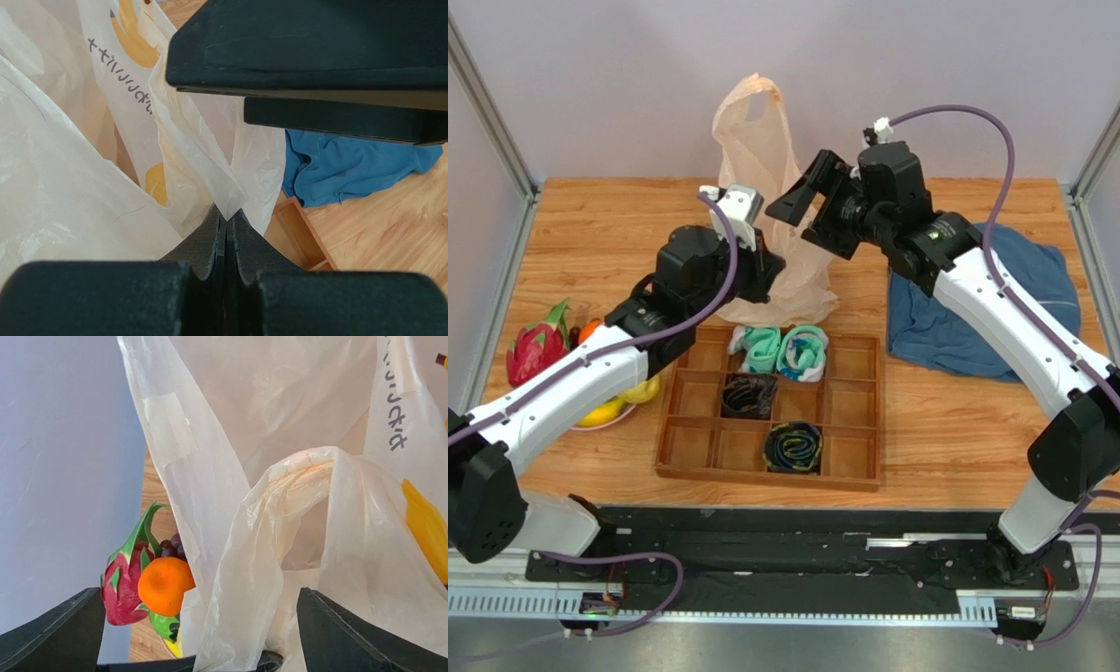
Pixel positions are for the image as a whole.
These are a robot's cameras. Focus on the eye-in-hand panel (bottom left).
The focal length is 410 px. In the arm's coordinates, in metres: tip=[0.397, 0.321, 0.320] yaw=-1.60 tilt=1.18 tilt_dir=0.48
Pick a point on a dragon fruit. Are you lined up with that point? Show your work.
Dragon fruit: at (125, 584)
Spot straight below the gripper: (246, 594)
Offset right in the image ≈ -0.392 m
Offset up in the image ≈ -0.006 m (measured in the arm's xy plane; from this camera angle, the point appears above the landing spot)
Image right, in the arm's axes = (cos(yaw), sin(yaw)) = (cos(-1.60), sin(-1.60)) = (-0.029, -1.000)
Image up, in the arm's axes = (-sin(yaw), cos(yaw)) = (1.000, -0.029)
Move = offset right · image right + offset up · image up = -0.392 · (-0.029, -1.000) + (-0.006) · (1.000, -0.029) = (0.005, 0.392) m
Goal = tip + move = (0.397, 0.321) + (0.005, 0.392) = (0.402, 0.713) m
Distance to move = √(0.005² + 0.392²) = 0.392 m
Lined up (within 0.02 m)? 0.392 ≥ 0.02, so no
